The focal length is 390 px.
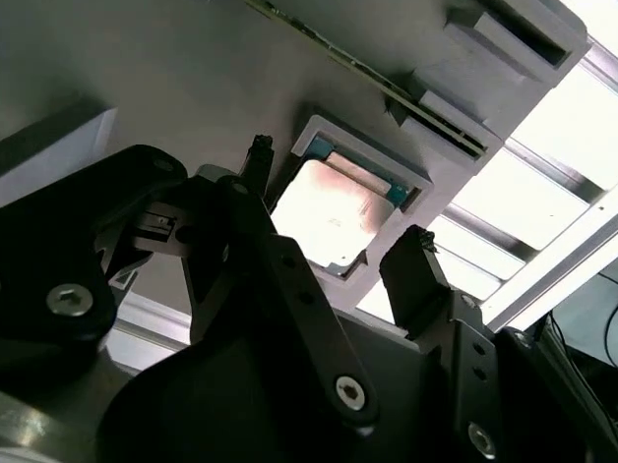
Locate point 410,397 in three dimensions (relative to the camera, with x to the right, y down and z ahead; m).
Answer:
(0.019, 0.032, 0.075)

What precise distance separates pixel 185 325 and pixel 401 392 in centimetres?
18.4

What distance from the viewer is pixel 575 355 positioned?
138.6 cm

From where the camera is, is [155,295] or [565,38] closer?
[565,38]

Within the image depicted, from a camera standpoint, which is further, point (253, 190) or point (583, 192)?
point (583, 192)

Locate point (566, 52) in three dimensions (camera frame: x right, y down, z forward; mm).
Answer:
(79, -55, 119)

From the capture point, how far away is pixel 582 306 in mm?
1157

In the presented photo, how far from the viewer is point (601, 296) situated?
1132 millimetres

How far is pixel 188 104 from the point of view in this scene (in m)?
0.153

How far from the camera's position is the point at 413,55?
0.142m

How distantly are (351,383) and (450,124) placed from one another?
0.333 ft

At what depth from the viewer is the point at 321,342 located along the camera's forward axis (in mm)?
69

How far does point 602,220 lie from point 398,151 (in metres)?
0.112

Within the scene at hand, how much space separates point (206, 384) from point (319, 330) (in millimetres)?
22

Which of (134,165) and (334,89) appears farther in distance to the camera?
(334,89)

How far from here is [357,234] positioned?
16.7cm

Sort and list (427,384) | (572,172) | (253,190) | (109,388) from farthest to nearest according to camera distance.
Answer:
(572,172) → (253,190) → (427,384) → (109,388)

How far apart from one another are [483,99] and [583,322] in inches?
53.16

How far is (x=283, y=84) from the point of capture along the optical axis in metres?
0.148

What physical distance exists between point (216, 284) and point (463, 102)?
11.6cm

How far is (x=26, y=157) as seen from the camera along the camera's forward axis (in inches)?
4.42

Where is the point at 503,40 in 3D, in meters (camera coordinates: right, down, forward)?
(0.059, -0.058, 0.118)

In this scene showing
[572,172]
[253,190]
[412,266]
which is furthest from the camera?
[572,172]
